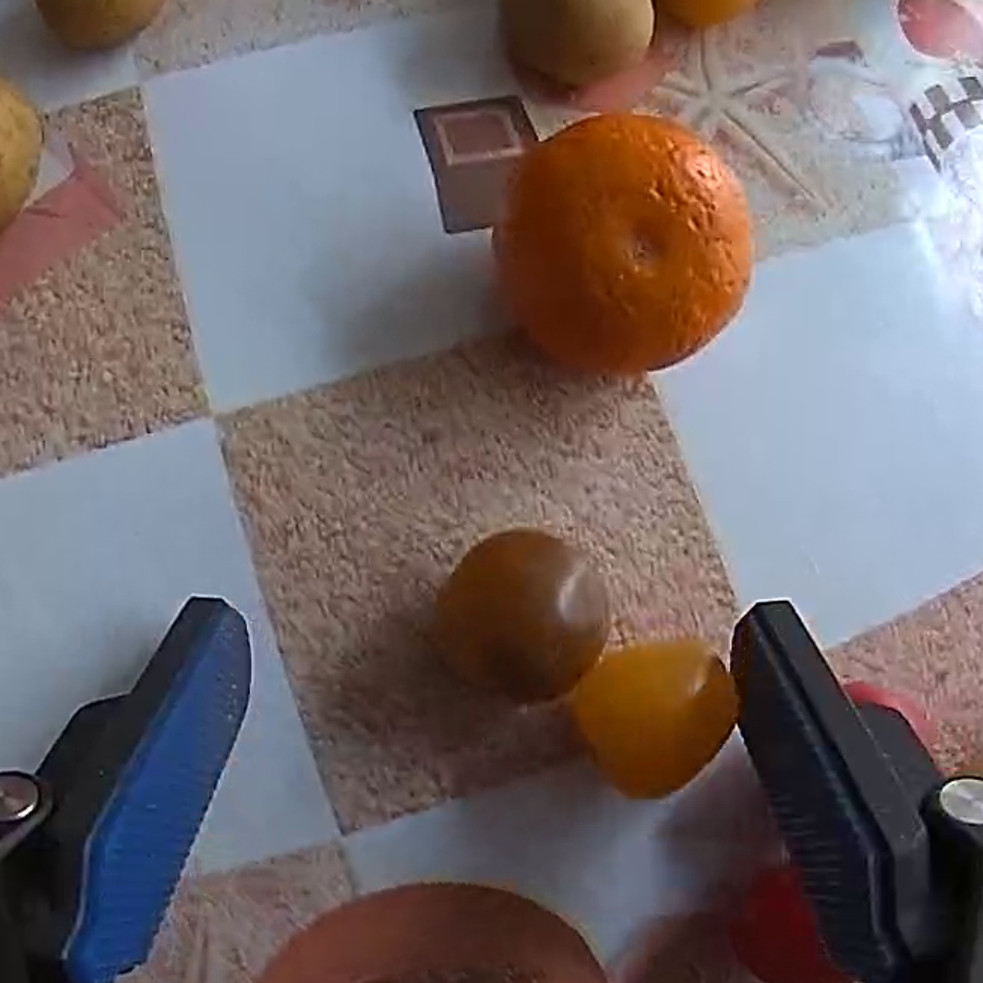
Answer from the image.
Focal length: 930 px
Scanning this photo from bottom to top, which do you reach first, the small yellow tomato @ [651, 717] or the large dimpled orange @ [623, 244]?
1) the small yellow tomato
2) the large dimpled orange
1
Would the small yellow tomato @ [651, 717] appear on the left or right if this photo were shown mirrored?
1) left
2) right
1
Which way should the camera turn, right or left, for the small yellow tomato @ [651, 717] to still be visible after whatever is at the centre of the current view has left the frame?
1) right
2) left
1
